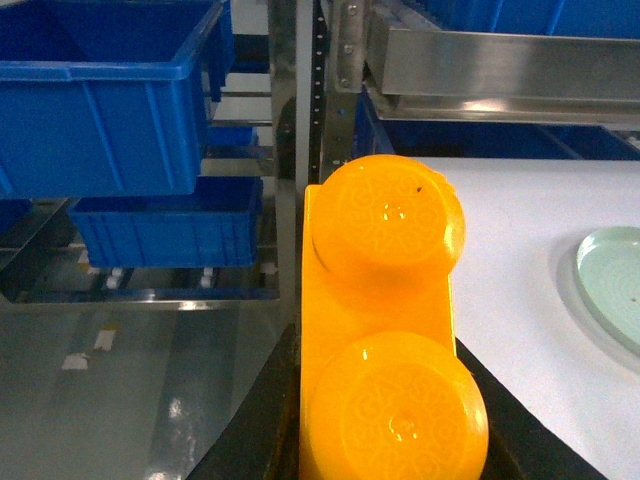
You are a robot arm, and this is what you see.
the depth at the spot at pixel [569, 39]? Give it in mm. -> 437mm
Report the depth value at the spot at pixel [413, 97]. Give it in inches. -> 19.9in
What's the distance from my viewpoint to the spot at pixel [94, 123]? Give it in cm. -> 46.2cm
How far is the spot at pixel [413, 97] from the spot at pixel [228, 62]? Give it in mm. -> 572mm
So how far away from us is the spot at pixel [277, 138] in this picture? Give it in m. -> 0.635m
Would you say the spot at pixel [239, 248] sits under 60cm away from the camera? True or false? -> false
